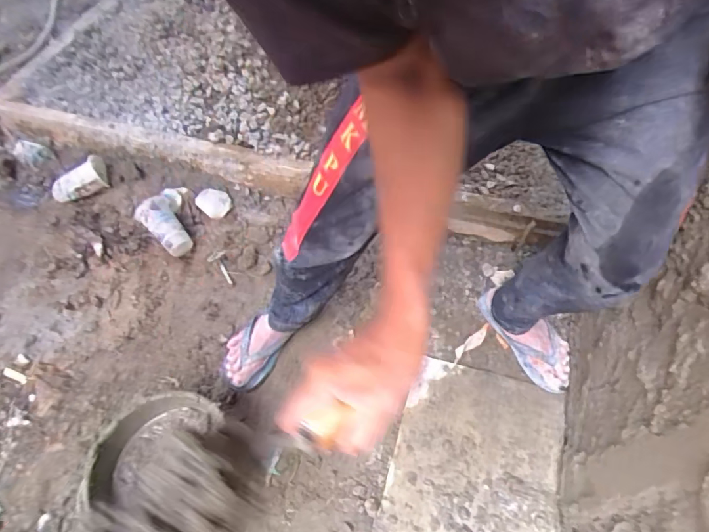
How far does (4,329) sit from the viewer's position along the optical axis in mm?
1090

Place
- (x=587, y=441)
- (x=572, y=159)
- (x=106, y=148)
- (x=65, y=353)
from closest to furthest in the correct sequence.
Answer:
1. (x=572, y=159)
2. (x=587, y=441)
3. (x=65, y=353)
4. (x=106, y=148)

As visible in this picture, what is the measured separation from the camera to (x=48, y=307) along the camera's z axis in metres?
1.14

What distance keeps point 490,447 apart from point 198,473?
0.81 m

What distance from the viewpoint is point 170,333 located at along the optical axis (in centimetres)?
111.0

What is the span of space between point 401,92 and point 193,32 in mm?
1443

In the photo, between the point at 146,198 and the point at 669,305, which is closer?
the point at 669,305

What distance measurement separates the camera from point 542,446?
949 mm

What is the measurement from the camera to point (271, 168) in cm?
127.1

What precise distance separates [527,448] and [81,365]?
39.85 inches

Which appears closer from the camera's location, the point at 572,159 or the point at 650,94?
the point at 650,94

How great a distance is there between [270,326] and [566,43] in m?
0.85

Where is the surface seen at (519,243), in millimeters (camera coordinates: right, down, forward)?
(436, -58, 1213)

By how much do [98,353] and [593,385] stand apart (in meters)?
1.08

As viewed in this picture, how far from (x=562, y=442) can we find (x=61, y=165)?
4.900 ft

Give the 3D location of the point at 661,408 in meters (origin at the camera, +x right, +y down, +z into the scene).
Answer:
(0.410, 0.190, 0.614)

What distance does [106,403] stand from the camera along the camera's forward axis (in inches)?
39.98

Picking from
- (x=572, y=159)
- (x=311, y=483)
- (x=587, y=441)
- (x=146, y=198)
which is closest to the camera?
(x=572, y=159)

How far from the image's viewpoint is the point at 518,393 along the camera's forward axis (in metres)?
1.02

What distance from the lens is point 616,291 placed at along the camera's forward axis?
65.8 centimetres

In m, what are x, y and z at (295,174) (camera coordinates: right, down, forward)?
(-0.161, -0.252, 1.261)

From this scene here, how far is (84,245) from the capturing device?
4.079 feet

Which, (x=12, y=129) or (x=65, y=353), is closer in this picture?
(x=65, y=353)
